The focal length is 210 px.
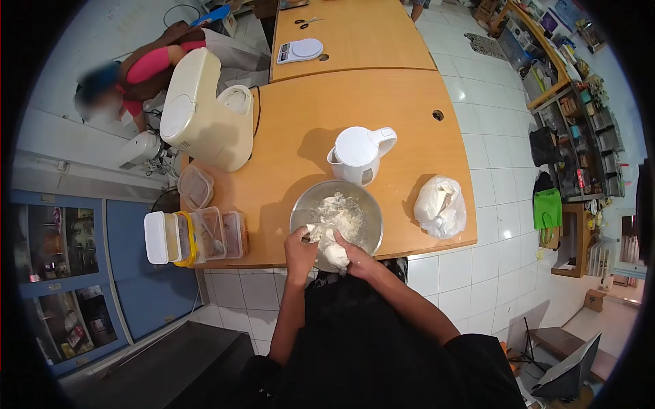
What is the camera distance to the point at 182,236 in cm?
54.4

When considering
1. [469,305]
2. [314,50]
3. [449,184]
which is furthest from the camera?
[469,305]

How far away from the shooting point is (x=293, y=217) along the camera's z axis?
61.0 cm

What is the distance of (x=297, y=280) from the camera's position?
414 millimetres

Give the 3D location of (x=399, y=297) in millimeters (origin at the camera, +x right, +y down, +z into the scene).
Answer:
(152, 191, 424)

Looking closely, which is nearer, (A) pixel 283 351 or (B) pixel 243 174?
(A) pixel 283 351

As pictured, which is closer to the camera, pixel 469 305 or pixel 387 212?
pixel 387 212

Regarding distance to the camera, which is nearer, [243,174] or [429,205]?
[429,205]

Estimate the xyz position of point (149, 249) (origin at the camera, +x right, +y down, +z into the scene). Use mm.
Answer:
(-549, 112, 446)

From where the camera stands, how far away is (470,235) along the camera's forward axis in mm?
647

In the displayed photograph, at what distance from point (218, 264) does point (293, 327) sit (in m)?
0.473

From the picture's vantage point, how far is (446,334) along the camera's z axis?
326 millimetres

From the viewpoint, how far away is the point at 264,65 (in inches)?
47.26

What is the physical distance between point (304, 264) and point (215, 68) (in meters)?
0.611

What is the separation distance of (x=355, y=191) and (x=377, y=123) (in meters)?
0.276

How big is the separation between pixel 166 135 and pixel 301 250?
0.460 meters

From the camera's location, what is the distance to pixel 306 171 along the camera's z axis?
71.5 centimetres

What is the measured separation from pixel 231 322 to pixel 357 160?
67.03 inches

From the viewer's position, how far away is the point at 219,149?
0.545 metres

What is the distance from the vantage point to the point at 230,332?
4.712 ft

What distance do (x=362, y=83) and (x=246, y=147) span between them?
1.665 feet

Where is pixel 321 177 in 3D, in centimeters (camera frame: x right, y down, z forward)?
(-3.4, -12.2, 72.1)

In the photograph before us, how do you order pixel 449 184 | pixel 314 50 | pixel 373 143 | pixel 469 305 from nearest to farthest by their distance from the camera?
pixel 373 143, pixel 449 184, pixel 314 50, pixel 469 305
